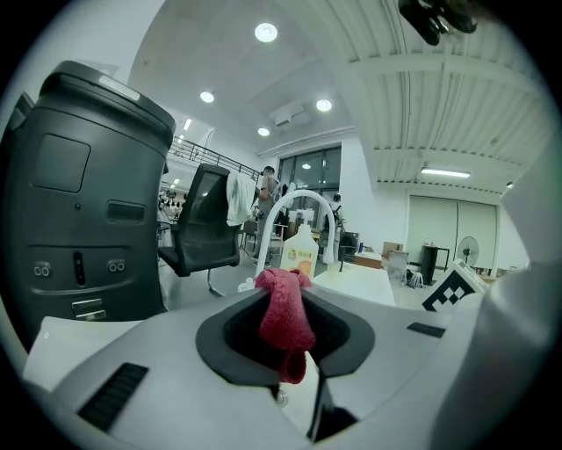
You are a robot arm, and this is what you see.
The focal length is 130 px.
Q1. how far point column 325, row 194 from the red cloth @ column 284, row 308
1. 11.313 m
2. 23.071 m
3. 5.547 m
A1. 3

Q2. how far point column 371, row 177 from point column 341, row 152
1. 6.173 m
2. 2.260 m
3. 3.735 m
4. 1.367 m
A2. 2

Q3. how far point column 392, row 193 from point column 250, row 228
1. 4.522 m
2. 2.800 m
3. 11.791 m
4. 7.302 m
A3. 1

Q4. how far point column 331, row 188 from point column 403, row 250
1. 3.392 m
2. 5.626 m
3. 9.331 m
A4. 1

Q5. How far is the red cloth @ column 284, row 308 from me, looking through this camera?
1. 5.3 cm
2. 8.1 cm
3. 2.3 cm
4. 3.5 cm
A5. 2

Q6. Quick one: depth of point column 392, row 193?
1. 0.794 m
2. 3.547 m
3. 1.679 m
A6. 2

